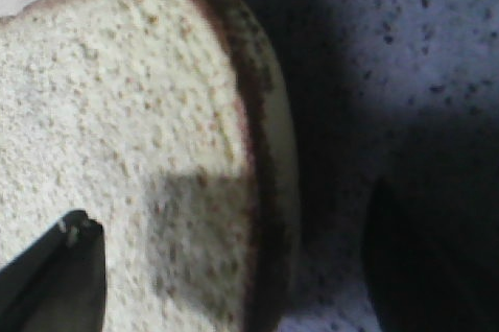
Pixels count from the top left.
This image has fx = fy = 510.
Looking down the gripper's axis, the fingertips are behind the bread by 0.03 m.
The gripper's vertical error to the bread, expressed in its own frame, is 0.02 m up.
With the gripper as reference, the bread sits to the left.
